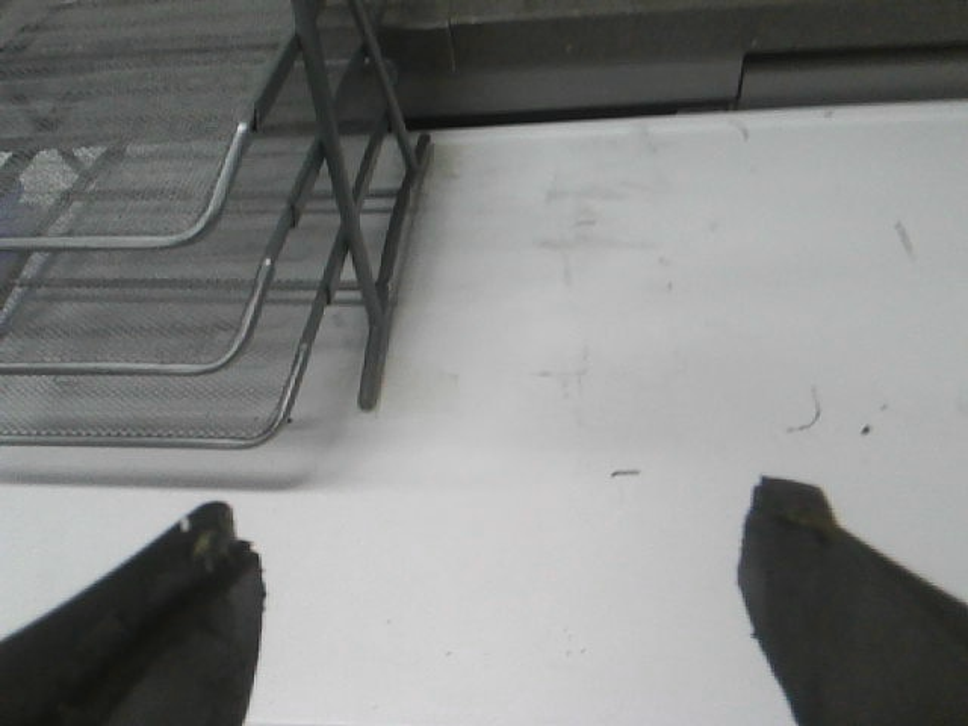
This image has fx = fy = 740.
For the fingertips to be even with the rack at (179,238), the arm must advance 21.6 centimeters.
The tool-frame vertical offset from the gripper line to the rack at (179,238) comes out to 0.2 centimeters up.
The sideways correction needed to align the end effector with the rack at (179,238) is 13.3 centimeters to the left.
